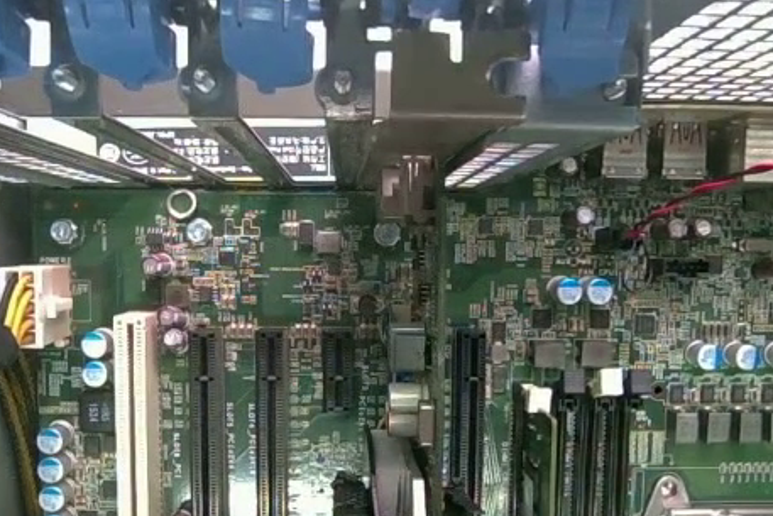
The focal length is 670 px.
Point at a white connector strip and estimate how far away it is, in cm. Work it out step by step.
Position in the image: (136, 329)
Edge pixels: (117, 452), (160, 451)
Size in the image = sqrt((160 - 117)**2 + (452 - 451)**2) = 43 px
Actual size ~ 1.2 cm
Distance from the camera = focal length * actual size / size in the image = 670 * 1.2 / 43 = 18.7 cm
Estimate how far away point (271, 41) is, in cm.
8.8
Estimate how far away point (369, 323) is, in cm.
21.0
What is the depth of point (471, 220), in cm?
20.9
